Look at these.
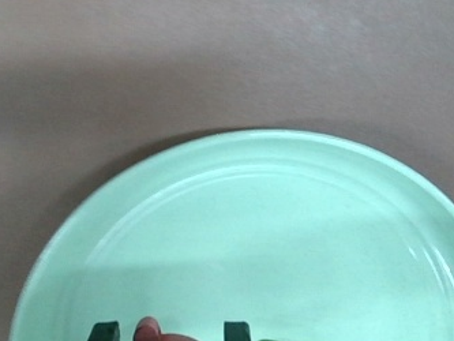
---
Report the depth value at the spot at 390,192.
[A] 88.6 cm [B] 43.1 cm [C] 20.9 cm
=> [C]
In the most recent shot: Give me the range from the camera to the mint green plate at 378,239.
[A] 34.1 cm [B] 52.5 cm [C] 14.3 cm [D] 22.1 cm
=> [D]
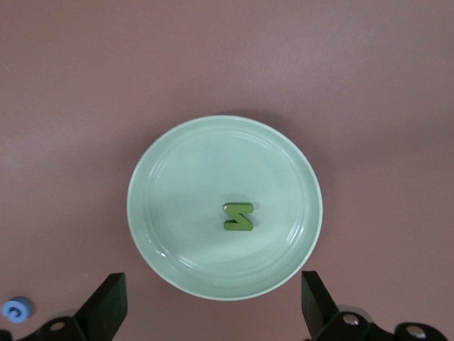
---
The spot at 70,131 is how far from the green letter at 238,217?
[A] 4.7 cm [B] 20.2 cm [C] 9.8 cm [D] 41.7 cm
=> [B]
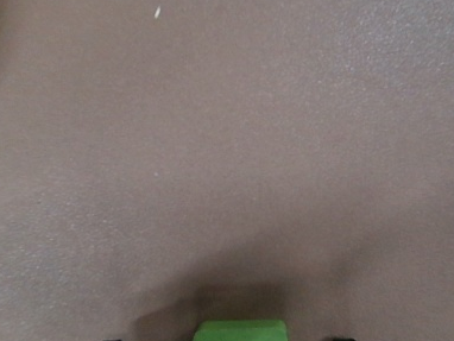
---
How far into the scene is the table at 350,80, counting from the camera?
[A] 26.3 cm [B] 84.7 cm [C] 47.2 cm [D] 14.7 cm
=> [D]
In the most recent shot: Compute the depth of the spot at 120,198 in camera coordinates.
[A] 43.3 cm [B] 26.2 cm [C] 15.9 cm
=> [C]
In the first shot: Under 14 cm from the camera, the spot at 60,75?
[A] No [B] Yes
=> [A]
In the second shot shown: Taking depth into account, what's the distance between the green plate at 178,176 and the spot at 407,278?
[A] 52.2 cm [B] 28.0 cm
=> [B]
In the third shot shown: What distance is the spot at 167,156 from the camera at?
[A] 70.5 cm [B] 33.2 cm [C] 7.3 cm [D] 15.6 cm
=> [D]
